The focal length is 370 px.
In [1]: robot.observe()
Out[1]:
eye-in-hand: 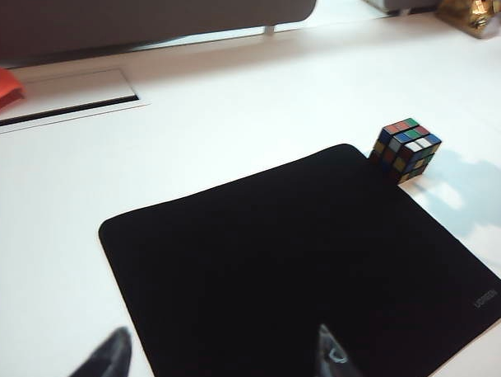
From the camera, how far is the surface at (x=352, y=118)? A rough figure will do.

597 mm

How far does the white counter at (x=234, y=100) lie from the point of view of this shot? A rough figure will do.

594 mm

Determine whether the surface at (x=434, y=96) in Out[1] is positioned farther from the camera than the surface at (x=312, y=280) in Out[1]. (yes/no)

Yes

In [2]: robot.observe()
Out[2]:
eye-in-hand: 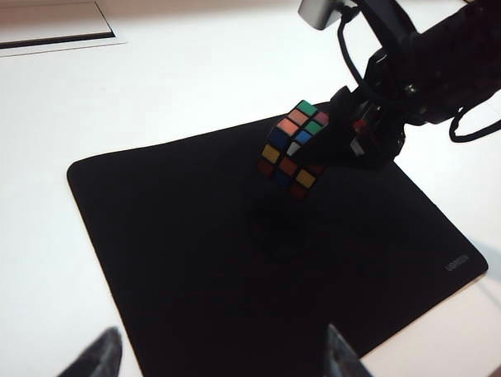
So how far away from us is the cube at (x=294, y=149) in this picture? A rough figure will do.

336 mm

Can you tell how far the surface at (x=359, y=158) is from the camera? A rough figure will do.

283 mm

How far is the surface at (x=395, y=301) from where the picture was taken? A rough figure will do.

354 mm

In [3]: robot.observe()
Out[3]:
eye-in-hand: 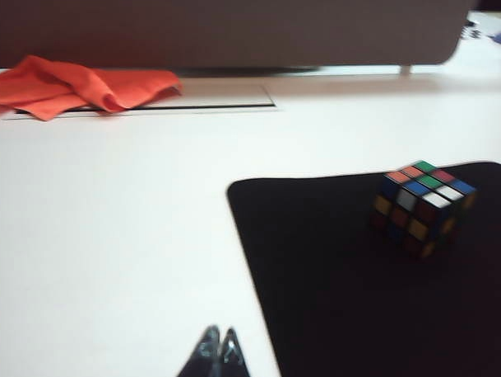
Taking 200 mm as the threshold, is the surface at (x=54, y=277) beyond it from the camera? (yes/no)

Yes

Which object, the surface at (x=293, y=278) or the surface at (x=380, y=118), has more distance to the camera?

The surface at (x=380, y=118)

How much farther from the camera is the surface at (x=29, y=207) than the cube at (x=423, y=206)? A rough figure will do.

58 mm

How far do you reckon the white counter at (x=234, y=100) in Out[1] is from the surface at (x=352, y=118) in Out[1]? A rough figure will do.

190 mm

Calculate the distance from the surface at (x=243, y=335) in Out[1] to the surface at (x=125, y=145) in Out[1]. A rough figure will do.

291 mm

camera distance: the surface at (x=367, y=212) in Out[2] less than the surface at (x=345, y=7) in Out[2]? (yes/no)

No

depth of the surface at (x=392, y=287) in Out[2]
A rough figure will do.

362 mm

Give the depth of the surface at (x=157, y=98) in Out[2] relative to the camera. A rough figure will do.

466 mm

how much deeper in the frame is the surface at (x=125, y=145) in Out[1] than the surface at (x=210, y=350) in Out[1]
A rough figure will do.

169 mm

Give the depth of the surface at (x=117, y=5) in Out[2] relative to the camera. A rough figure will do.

571 mm

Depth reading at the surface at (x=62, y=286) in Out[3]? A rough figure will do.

287 mm

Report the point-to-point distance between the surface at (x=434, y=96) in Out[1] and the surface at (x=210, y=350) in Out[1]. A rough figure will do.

601 mm

